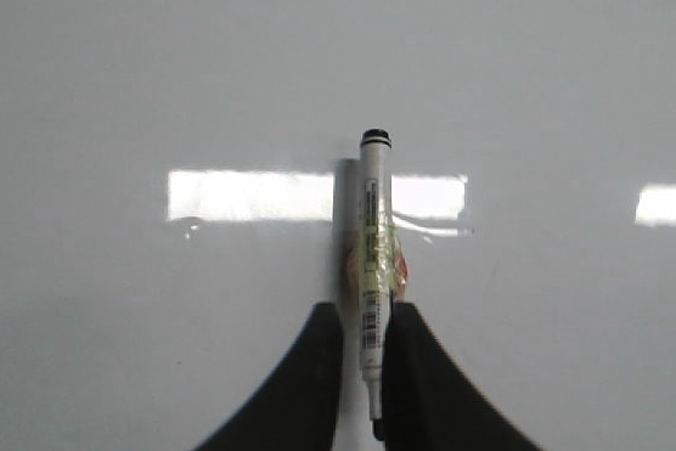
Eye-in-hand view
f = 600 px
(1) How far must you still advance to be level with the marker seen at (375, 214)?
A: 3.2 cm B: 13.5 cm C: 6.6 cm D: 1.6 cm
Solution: B
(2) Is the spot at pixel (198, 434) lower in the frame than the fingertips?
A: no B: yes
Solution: B
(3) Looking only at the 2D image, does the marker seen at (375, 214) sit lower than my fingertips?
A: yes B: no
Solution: B
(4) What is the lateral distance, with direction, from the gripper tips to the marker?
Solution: Right by 0.6 cm
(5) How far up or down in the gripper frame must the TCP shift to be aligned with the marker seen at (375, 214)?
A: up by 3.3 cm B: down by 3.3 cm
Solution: B
